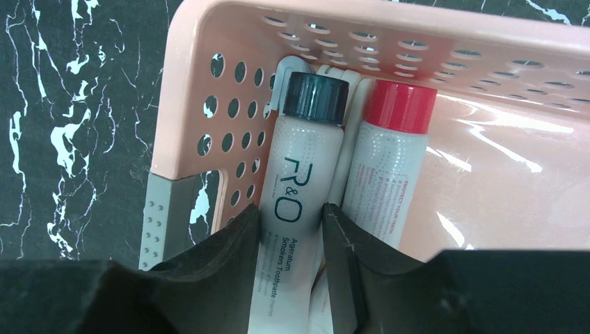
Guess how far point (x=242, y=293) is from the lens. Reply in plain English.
The camera is separated from point (x=242, y=293) by 9.2 cm.
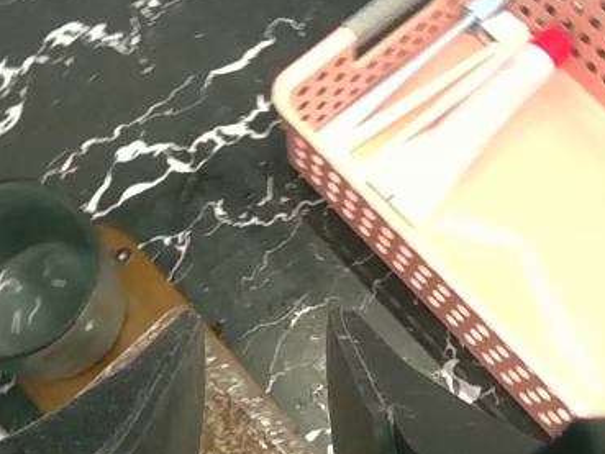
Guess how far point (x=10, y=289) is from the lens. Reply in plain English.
The camera is separated from point (x=10, y=289) by 40.3 cm.
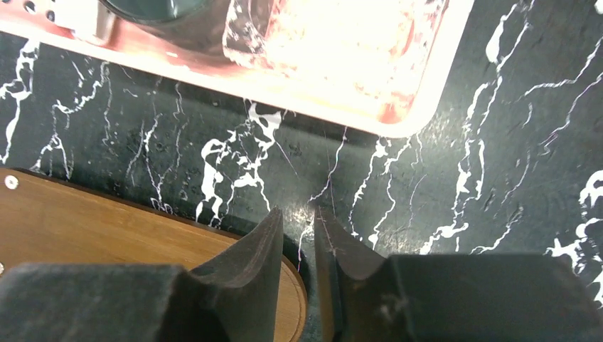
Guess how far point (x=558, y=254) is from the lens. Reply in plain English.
The camera is separated from point (x=558, y=254) by 22.7 cm.
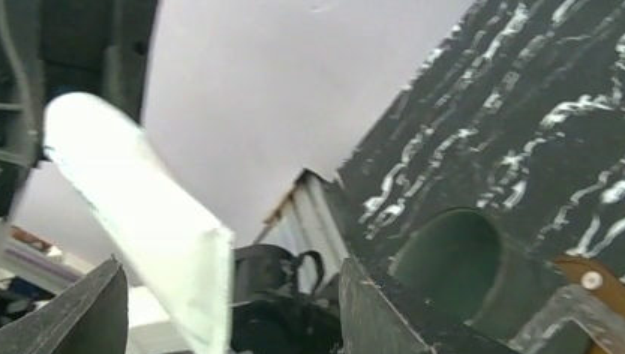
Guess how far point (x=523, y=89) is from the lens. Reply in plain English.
The camera is separated from point (x=523, y=89) by 60.4 cm.
